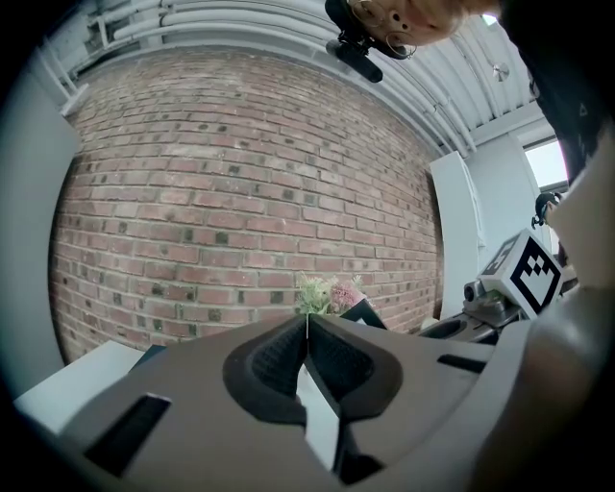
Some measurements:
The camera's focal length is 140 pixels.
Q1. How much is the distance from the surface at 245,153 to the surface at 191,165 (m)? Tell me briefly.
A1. About 0.196 metres apart.

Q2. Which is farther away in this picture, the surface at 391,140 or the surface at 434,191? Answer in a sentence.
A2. The surface at 434,191, it's more distant.

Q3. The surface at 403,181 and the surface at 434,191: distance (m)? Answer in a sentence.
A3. The distance is about 0.626 metres.

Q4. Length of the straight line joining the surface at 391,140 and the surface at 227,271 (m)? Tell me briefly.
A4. Estimated: 1.326 metres.

